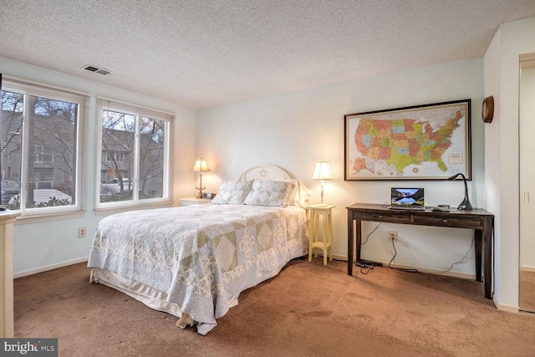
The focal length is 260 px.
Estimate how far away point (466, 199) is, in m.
2.625
